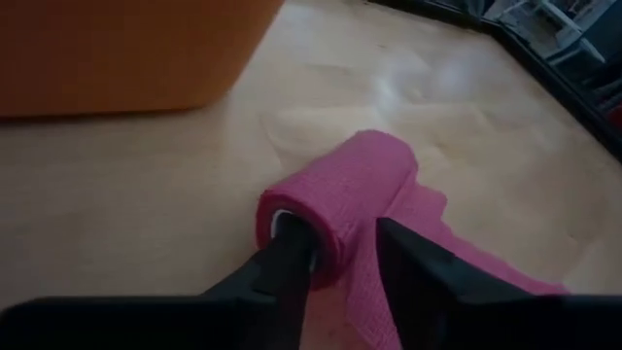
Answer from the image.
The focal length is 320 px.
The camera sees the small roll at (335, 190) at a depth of 108mm.
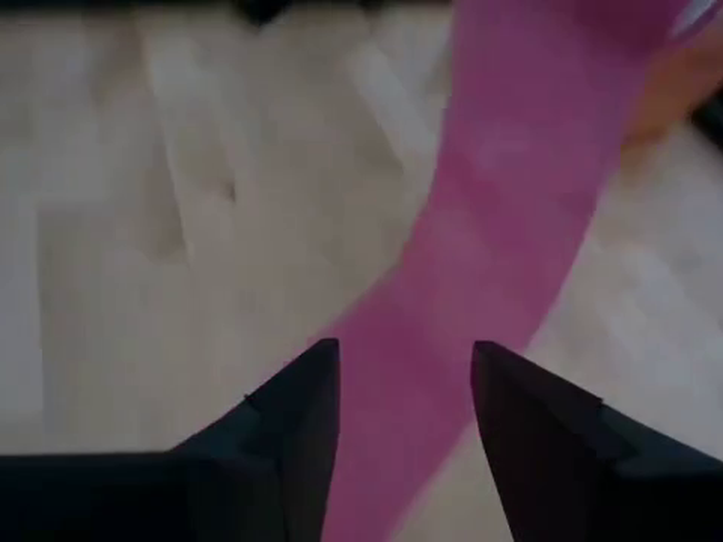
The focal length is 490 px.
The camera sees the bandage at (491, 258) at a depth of 357mm.
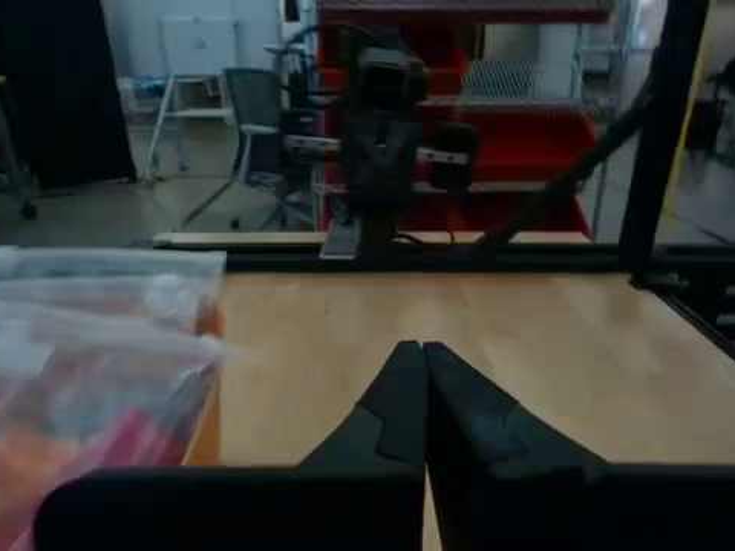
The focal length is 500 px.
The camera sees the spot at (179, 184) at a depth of 4510mm.
